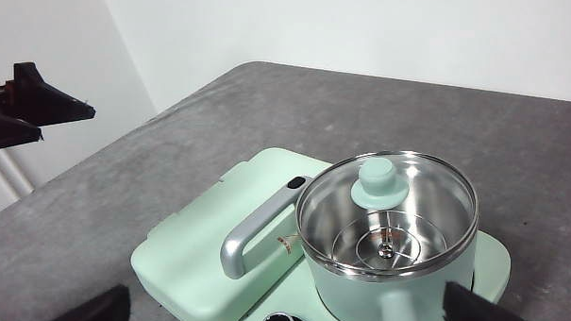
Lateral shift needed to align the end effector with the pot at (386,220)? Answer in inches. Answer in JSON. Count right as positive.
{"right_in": 3.6}
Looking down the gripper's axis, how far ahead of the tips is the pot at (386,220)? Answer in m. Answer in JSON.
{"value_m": 0.250}
